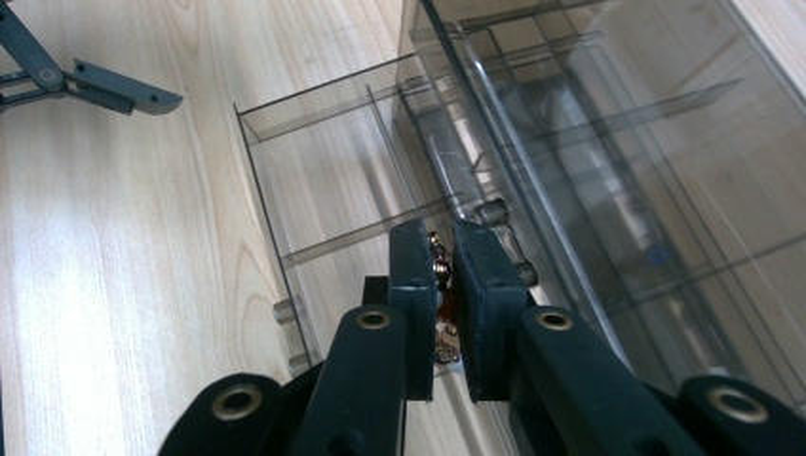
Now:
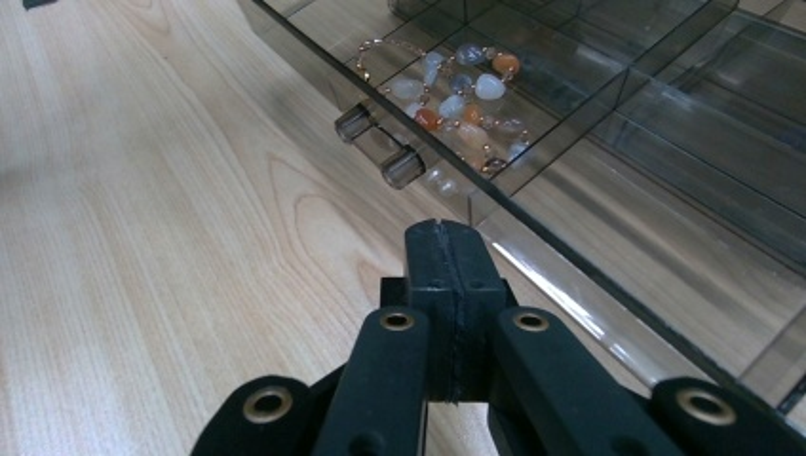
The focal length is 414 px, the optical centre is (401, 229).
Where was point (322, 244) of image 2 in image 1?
[255, 345]
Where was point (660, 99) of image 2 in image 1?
hidden
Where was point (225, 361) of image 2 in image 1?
[166, 414]
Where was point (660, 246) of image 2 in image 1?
[477, 436]
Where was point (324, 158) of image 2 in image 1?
[282, 265]
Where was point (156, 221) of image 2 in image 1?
[144, 276]
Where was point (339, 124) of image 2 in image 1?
[276, 309]
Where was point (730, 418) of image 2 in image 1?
on the gripper
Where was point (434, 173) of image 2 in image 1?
hidden
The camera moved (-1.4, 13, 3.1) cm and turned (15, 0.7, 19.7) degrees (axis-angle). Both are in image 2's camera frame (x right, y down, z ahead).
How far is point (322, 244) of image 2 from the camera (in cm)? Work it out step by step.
In image 1: (255, 345)
Lens distortion: small
Corrected for the turn = (255, 345) rotated by (-15, -0.7, -19.7) degrees = (304, 525)
Shift in y = 525 − 244 = 281 px
Pixels from centre = 525 − 229 = 296 px
Depth = (focal length × move down − pixels from centre × move ahead) ÷ shift = (414 × 13 − 296 × 3.1) ÷ 281 = (5382 − 917.6) ÷ 281 = 4464.4 ÷ 281 = 15.9 cm
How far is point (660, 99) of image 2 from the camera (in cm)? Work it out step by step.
In image 1: hidden, so can't triangulate
Depth by eye ≈ 18.4 cm
